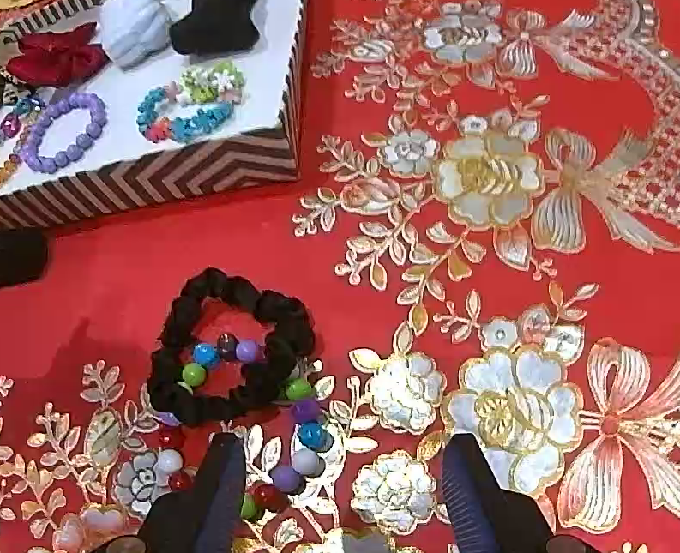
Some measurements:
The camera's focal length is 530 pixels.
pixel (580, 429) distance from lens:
7 in.
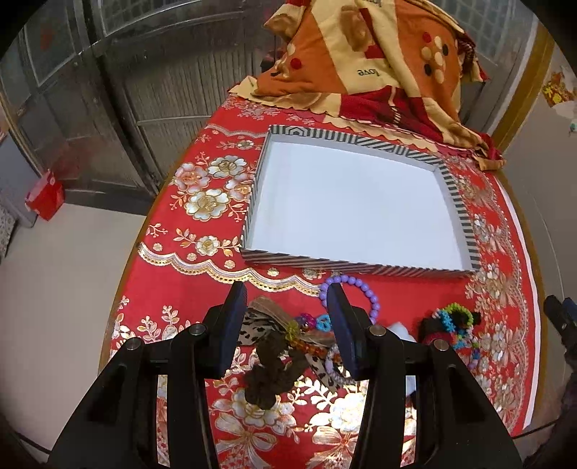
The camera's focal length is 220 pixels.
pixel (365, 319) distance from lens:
3 in.
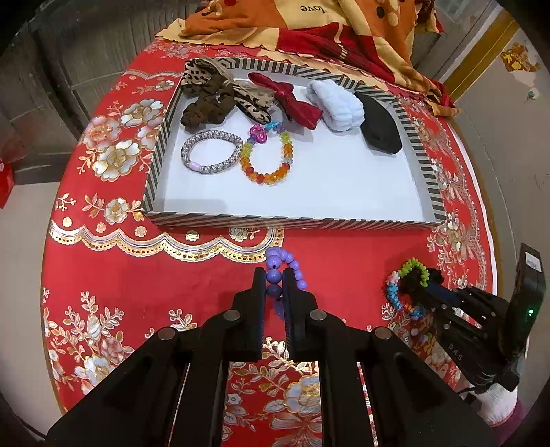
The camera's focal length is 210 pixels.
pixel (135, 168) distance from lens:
7 in.
